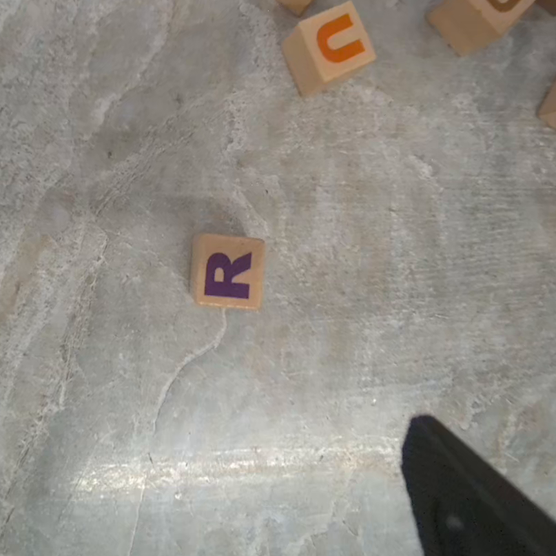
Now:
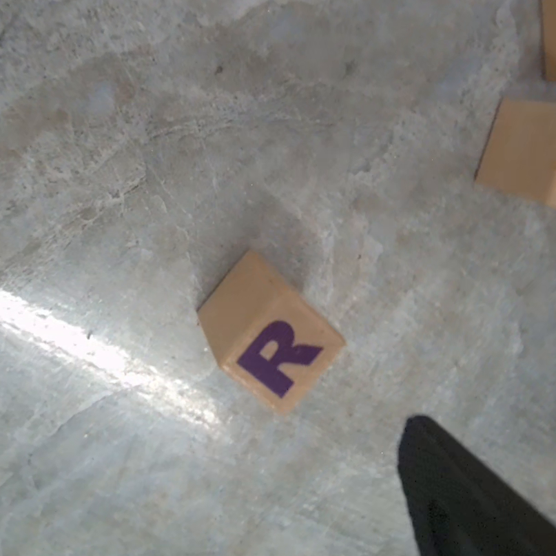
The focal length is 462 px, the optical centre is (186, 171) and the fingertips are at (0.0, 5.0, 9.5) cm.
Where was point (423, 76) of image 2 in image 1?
[224, 71]
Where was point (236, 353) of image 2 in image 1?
[202, 290]
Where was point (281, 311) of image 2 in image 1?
[210, 248]
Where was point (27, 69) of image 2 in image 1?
[14, 227]
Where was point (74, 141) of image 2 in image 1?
[58, 246]
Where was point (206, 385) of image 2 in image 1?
[228, 336]
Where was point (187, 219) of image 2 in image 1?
[147, 243]
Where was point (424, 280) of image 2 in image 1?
[321, 175]
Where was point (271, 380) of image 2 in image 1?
[234, 291]
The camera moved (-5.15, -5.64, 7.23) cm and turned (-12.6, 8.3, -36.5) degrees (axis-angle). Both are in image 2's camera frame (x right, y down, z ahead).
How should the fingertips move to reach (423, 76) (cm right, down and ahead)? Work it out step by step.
Match in image 1: (224, 71)
Lens distortion: small
Without the rotation = (224, 71) rotated by (12.6, -8.3, 36.5) degrees = (249, -9)
Disparity in x = 249 - 423 = -174 px
Pixels from centre = 249 - 186 = 63 px
Depth = (focal length * move right - pixels from centre * move ahead) / disparity = (462 * (-5.15) - 63 * 7.23) / (-174) = (-2379.3 - 455.49) / (-174) = -2834.79 / (-174) = 16.3 cm
Right of the camera ~ 8.4 cm
Down from the camera ~ -3.1 cm
Offset = (right, down, depth) - fingertips = (8.4, -3.1, 16.3) - (0.0, 5.0, 9.5) = (8.4, -8.1, 6.8) cm
Would the fingertips close on that exact spot? no
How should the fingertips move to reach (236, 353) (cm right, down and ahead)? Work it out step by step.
Match in image 1: (202, 290)
Lens distortion: small
Without the rotation = (202, 290) rotated by (12.6, -8.3, 36.5) degrees = (98, 159)
Disparity in y = 159 - 353 = -194 px
Pixels from centre = 159 - 171 = -12 px
Depth = (focal length * move down - pixels from centre * move ahead) / disparity = (462 * (-5.64) - (-12) * 7.23) / (-194) = (-2605.68 - (-86.76)) / (-194) = -2518.92 / (-194) = 13.0 cm
Right of the camera ~ 1.4 cm
Down from the camera ~ 4.8 cm
Offset = (right, down, depth) - fingertips = (1.4, 4.8, 13.0) - (0.0, 5.0, 9.5) = (1.4, -0.2, 3.5) cm
Would the fingertips close on that exact spot? no
